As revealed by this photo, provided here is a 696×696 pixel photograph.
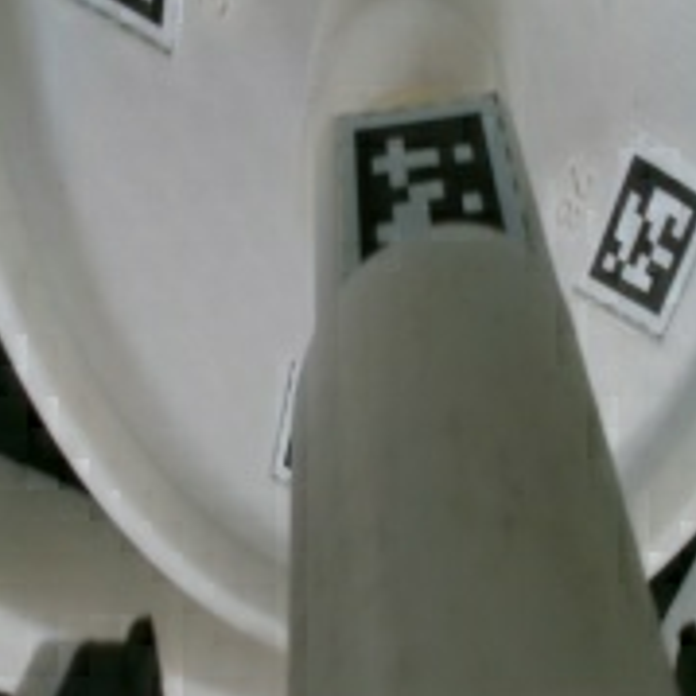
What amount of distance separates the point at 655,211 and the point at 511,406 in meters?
0.10

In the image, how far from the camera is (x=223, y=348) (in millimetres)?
164

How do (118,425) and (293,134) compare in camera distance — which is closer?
(293,134)

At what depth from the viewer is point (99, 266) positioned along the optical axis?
0.515ft

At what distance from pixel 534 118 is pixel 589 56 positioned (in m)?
0.01

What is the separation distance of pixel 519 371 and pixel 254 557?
128 millimetres

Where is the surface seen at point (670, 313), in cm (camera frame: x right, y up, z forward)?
(8.2, 0.5, 15.3)

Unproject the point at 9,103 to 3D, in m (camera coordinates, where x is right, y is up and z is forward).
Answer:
(-0.076, 0.031, 0.143)

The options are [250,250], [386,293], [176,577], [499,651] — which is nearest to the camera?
[499,651]

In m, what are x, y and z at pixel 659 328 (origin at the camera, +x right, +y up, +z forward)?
(0.080, 0.003, 0.155)

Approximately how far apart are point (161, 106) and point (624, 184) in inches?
4.23

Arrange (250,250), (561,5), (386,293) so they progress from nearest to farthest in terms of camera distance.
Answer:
1. (386,293)
2. (561,5)
3. (250,250)

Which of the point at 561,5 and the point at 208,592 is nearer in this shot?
the point at 561,5

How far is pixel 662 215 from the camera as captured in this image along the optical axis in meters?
0.14

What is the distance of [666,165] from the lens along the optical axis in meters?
0.14

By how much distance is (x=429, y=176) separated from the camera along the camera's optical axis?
9.1 centimetres

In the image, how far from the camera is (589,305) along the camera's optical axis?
154mm

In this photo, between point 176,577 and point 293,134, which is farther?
point 176,577

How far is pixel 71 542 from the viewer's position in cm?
18.4

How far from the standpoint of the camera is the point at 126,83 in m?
0.14

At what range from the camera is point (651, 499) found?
172 mm

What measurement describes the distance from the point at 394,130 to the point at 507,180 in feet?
0.06

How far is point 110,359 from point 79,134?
3.5 centimetres
